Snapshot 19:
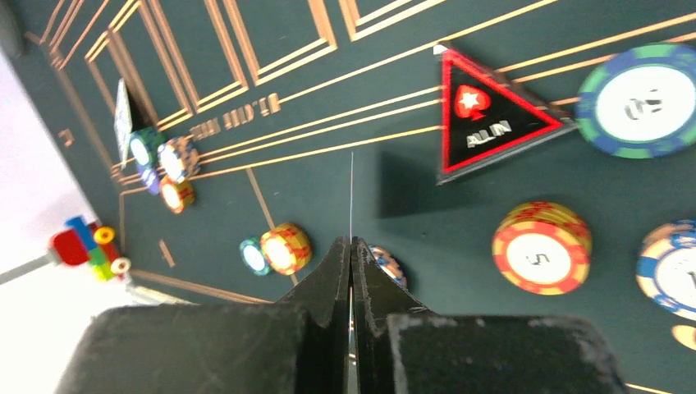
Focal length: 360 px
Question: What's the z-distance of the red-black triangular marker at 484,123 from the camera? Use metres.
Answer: 0.162 m

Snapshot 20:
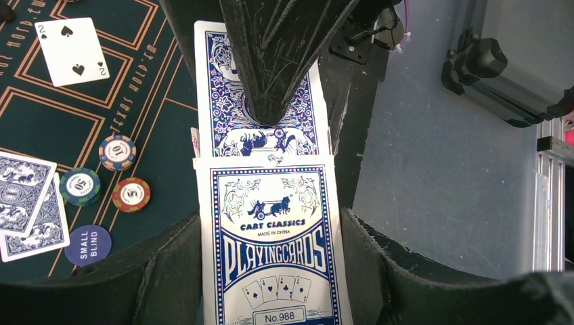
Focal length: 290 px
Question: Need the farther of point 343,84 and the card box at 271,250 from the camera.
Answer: Point 343,84

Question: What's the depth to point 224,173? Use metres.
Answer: 0.129 m

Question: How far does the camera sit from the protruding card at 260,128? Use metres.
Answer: 0.138 m

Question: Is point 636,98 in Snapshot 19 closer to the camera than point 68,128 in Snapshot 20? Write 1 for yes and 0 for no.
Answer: 1

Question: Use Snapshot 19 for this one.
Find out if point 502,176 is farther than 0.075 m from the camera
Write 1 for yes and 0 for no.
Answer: 1

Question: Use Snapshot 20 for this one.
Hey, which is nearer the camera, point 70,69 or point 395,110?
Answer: Point 70,69

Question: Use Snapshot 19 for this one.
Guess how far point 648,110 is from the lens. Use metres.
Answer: 0.124 m

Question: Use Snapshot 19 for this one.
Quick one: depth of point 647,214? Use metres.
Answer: 0.146 m

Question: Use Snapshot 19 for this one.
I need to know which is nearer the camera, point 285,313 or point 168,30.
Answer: Point 285,313

